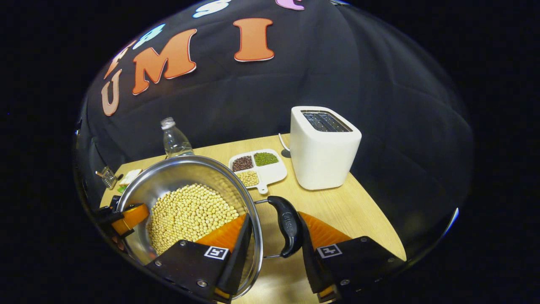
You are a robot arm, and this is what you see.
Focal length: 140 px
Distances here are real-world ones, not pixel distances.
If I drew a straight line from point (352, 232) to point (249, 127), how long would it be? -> 0.608 meters
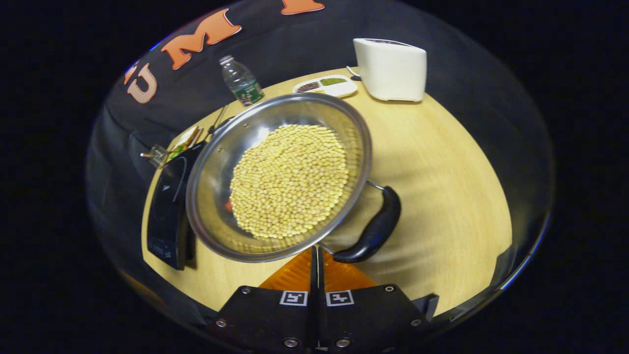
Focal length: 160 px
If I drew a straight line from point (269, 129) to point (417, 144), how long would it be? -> 0.242 meters
